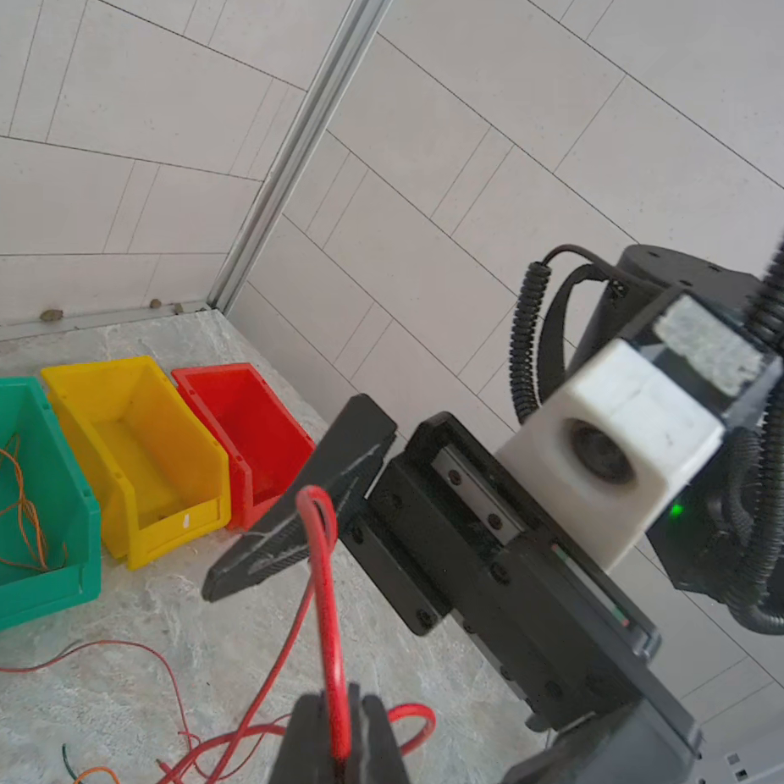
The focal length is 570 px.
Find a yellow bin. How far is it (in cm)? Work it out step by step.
Position in the image: (151, 455)
Edge pixels: (113, 361), (181, 544)
Size in pixels = √((181 - 113)² + (544 - 361)²) = 195 px
True size ≈ 18.4 cm
Depth = focal length × true size / size in pixels = 570 × 18.4 / 195 = 53.8 cm
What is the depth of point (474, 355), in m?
0.767
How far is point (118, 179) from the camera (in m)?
0.627
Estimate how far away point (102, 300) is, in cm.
74.2
